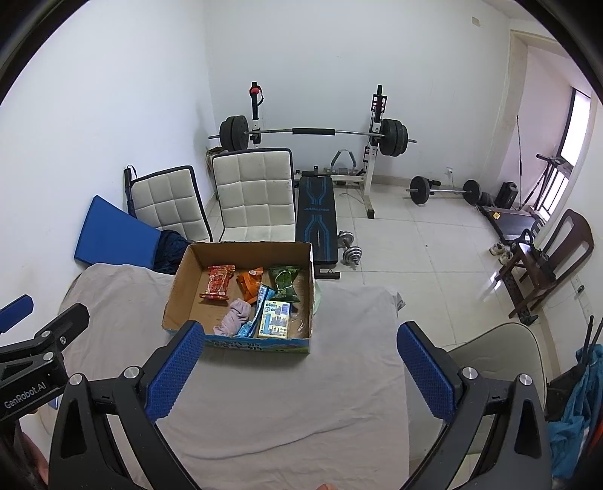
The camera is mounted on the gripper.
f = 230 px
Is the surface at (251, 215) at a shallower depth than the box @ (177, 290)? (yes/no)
No
